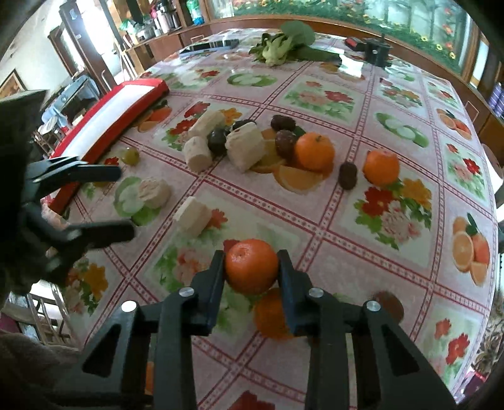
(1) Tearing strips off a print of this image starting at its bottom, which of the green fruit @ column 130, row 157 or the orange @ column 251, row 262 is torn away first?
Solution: the orange
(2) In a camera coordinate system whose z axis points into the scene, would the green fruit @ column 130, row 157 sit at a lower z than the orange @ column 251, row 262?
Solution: no
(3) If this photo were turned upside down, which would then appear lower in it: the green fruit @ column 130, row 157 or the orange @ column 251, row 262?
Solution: the green fruit
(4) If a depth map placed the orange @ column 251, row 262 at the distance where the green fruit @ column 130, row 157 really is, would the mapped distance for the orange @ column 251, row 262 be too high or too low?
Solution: too high
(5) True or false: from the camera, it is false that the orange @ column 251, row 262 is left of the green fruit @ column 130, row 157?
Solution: true
